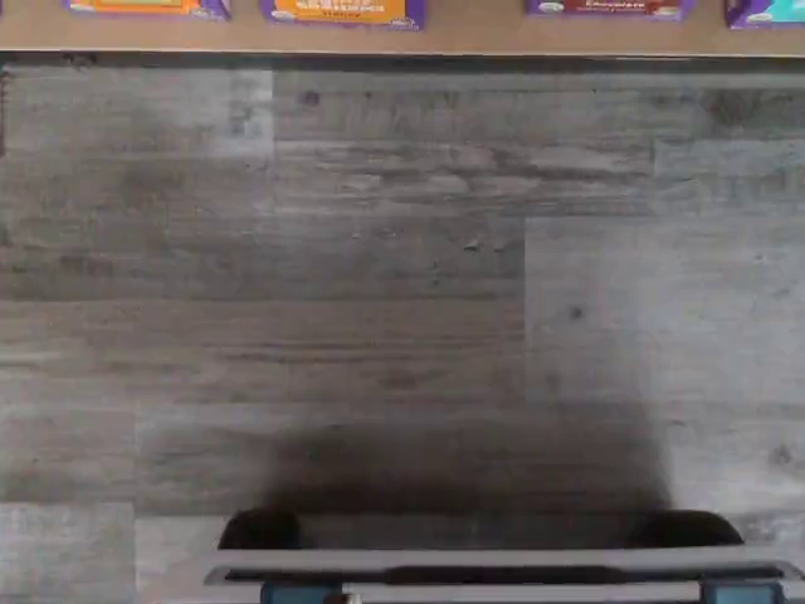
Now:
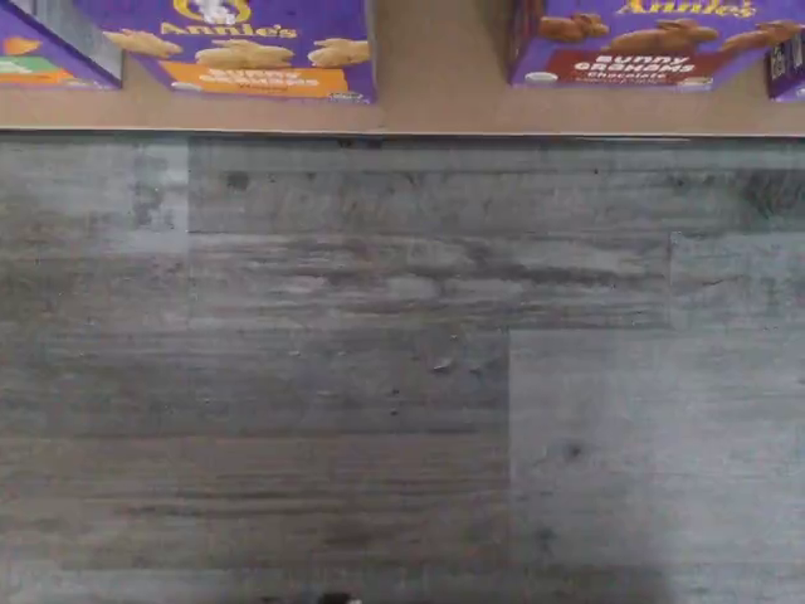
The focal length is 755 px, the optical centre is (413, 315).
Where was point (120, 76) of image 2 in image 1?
[228, 7]
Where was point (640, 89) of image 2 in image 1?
[627, 18]
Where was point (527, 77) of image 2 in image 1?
[540, 6]
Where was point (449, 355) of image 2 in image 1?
[477, 237]
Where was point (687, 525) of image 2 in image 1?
[665, 371]
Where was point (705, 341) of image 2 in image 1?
[680, 225]
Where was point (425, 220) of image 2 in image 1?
[459, 130]
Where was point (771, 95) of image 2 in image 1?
[727, 23]
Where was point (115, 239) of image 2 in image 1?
[216, 145]
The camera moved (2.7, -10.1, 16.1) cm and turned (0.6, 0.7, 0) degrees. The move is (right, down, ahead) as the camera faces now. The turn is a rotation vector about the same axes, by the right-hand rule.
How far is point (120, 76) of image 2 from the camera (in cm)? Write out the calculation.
Match in image 1: (228, 7)
Lens distortion: small
Corrected for the turn = (228, 7) rotated by (-0.6, -0.7, 0) degrees = (219, 15)
Disparity in x = 219 - 120 = 99 px
Pixels from centre = 219 - 413 = -194 px
Depth = (focal length * move right - pixels from centre * move ahead) / disparity = (755 * 2.7 - (-194) * 16.1) / 99 = (2038.5 - (-3123.4)) / 99 = 5161.9 / 99 = 52.1 cm
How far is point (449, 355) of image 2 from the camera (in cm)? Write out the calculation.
Match in image 1: (477, 237)
Lens distortion: small
Corrected for the turn = (477, 237) rotated by (-0.6, -0.7, 0) degrees = (468, 245)
Disparity in y = 245 - 355 = -110 px
Pixels from centre = 245 - 315 = -70 px
Depth = (focal length * move down - pixels from centre * move ahead) / disparity = (755 * (-10.1) - (-70) * 16.1) / (-110) = (-7625.5 - (-1127)) / (-110) = -6498.5 / (-110) = 59.1 cm
